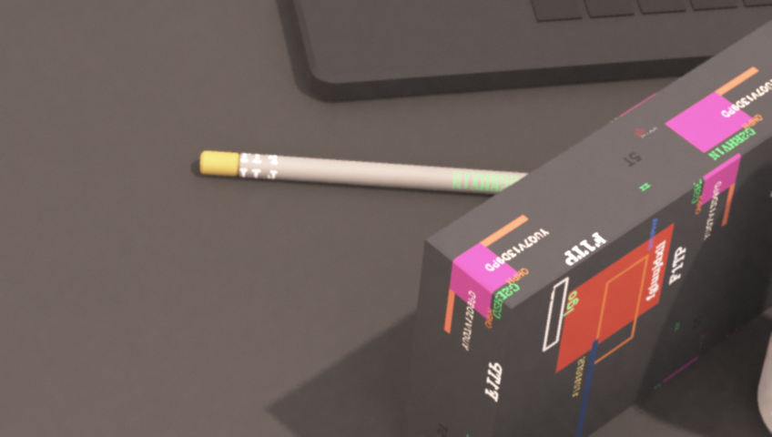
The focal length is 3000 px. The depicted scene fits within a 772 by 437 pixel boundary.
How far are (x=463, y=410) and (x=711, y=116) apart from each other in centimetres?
11.7

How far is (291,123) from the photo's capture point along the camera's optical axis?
1028 mm

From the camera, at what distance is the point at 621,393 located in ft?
3.074

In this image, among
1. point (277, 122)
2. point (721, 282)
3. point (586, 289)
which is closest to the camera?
point (586, 289)

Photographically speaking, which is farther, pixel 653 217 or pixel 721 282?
pixel 721 282

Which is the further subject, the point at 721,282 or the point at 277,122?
the point at 277,122

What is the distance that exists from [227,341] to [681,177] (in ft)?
0.530

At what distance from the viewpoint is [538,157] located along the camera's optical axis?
1.025m

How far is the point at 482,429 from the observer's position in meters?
0.890

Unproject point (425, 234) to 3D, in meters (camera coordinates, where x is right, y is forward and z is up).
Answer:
(0.013, 0.995, -0.005)

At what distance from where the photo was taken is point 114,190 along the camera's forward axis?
999mm

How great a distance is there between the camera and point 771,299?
979 millimetres

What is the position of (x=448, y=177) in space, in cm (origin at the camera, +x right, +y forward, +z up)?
(2.1, 100.5, 1.4)

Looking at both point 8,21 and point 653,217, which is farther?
point 8,21

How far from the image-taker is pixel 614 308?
89.7cm

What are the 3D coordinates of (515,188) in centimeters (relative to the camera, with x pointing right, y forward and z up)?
(3.8, 88.2, 0.9)

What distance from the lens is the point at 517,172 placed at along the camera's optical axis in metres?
1.019

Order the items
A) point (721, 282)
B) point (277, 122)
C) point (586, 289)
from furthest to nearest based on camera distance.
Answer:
point (277, 122) > point (721, 282) > point (586, 289)

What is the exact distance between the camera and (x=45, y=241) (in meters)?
0.981

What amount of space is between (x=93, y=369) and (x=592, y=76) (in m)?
0.218

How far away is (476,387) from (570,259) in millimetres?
50

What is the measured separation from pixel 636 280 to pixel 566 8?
0.616ft

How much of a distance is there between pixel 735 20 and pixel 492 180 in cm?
12.0
